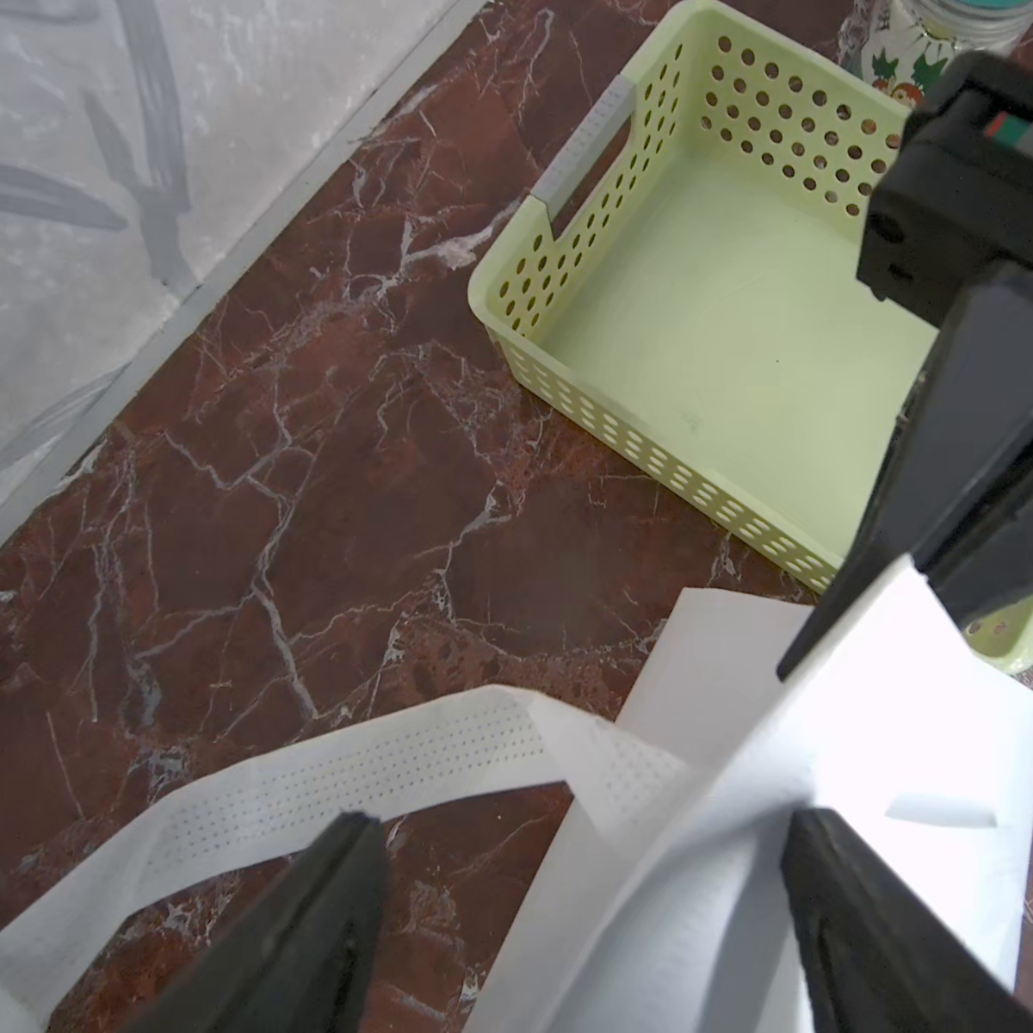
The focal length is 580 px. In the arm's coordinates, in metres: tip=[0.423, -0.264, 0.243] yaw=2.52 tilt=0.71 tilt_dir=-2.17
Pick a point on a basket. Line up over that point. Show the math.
Basket: pixel (687, 320)
Spot straight below the gripper: (593, 717)
Offset right in the image ≈ 0.061 m
Offset up in the image ≈ 0.220 m
Image right, in the arm's axes = (cos(yaw), sin(yaw)) = (cos(2.52), sin(2.52)) = (-0.813, 0.582)
Image up, in the arm's axes = (-sin(yaw), cos(yaw)) = (-0.582, -0.813)
Move = offset right · image right + offset up · image up = 0.061 · (-0.813, 0.582) + 0.220 · (-0.582, -0.813) = (-0.178, -0.143) m
New position = tip + move = (0.423, -0.264) + (-0.178, -0.143) = (0.245, -0.407) m
Distance to move = √((-0.178)² + (-0.143)²) = 0.228 m
Already lined up (within 0.02 m)? 0.228 ≥ 0.02, so no
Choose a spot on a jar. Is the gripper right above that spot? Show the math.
Jar: pixel (917, 34)
Spot straight below the gripper: (593, 717)
Offset right in the image ≈ 0.187 m
Offset up in the image ≈ 0.348 m
Image right, in the arm's axes = (cos(yaw), sin(yaw)) = (cos(2.52), sin(2.52)) = (-0.813, 0.582)
Image up, in the arm's axes = (-sin(yaw), cos(yaw)) = (-0.582, -0.813)
Move = offset right · image right + offset up · image up = 0.187 · (-0.813, 0.582) + 0.348 · (-0.582, -0.813) = (-0.355, -0.174) m
New position = tip + move = (0.423, -0.264) + (-0.355, -0.174) = (0.068, -0.438) m
Distance to move = √((-0.355)² + (-0.174)²) = 0.395 m
Lined up (within 0.02 m)? 0.395 ≥ 0.02, so no
